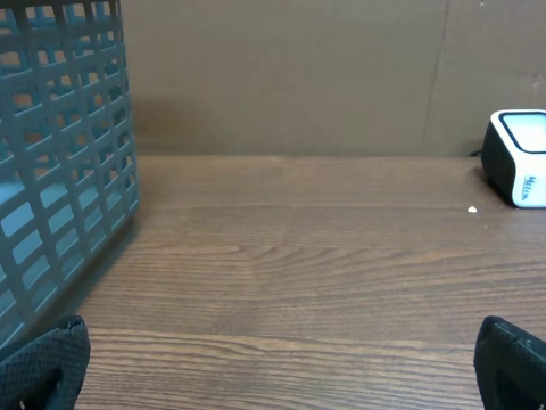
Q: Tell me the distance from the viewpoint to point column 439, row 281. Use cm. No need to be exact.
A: 35 centimetres
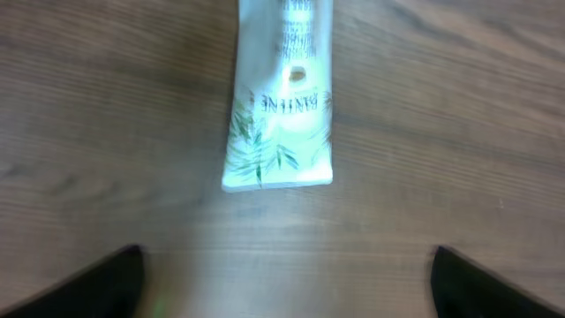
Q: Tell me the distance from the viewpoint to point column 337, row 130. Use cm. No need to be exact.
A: 20 centimetres
